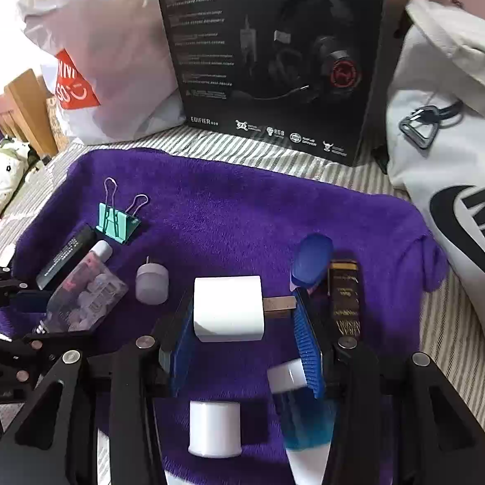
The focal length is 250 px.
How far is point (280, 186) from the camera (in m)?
0.189
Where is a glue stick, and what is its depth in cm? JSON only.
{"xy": [306, 415], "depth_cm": 9.6}
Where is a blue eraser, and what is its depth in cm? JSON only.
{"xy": [311, 257], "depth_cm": 14.7}
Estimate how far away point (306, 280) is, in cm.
14.1
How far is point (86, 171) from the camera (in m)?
0.235
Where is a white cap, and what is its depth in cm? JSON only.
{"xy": [214, 426], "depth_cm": 10.0}
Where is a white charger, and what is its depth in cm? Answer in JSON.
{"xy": [227, 308], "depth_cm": 9.9}
